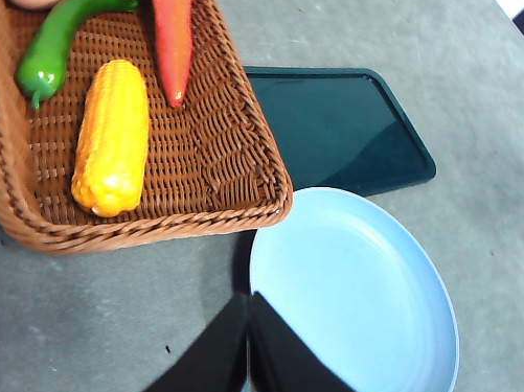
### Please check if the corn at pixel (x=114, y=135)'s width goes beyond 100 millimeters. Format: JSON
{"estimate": false}

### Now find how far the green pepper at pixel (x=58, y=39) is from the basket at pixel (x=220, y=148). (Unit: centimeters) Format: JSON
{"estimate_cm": 14.8}

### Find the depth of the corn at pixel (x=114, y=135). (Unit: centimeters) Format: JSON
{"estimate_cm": 31.6}

